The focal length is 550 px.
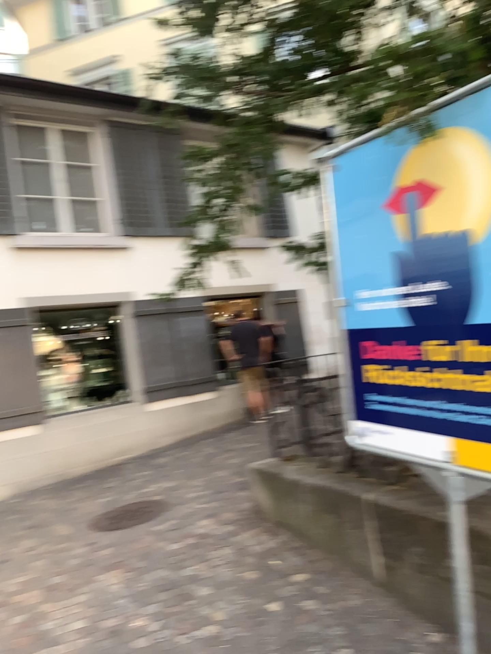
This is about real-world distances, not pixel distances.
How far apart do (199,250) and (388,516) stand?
1876 mm

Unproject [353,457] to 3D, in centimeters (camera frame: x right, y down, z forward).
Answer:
(73, 91, 378)

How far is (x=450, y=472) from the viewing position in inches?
75.5

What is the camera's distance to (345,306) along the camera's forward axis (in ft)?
7.61

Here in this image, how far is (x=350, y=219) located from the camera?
2244 millimetres

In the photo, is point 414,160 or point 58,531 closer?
point 414,160

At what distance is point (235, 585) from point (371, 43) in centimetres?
347

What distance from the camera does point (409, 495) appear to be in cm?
300

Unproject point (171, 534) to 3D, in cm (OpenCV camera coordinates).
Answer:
(-58, 162, 425)

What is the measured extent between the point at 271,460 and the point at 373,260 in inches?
114

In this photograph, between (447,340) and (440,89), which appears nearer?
(440,89)

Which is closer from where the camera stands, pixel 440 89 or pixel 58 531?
pixel 440 89

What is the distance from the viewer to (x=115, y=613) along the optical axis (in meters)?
3.21

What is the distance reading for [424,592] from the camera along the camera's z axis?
112 inches

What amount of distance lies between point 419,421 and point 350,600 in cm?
153

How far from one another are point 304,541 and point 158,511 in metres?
1.53

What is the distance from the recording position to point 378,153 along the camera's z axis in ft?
6.84

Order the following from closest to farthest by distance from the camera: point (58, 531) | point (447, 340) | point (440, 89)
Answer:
point (440, 89)
point (447, 340)
point (58, 531)

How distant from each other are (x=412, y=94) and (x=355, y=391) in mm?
1178

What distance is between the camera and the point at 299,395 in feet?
13.7

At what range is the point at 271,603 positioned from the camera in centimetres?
312

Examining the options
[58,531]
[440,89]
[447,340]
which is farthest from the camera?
[58,531]

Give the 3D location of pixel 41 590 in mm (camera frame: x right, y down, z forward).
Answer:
(-1366, 1763, 3635)
